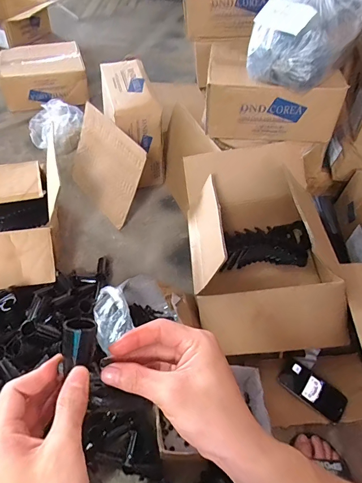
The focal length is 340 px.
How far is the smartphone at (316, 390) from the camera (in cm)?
76.8
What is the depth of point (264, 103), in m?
0.867
